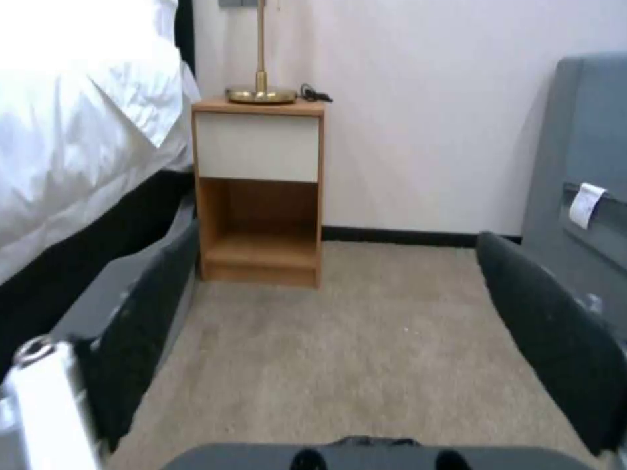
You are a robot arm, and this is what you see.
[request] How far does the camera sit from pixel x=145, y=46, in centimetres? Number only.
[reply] 68
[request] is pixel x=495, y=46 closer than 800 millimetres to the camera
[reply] Nope
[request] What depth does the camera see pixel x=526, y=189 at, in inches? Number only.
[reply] 51
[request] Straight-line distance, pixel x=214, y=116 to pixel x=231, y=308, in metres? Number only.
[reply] 0.43
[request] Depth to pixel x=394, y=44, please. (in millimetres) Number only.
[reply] 1185
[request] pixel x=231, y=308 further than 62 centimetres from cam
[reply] Yep
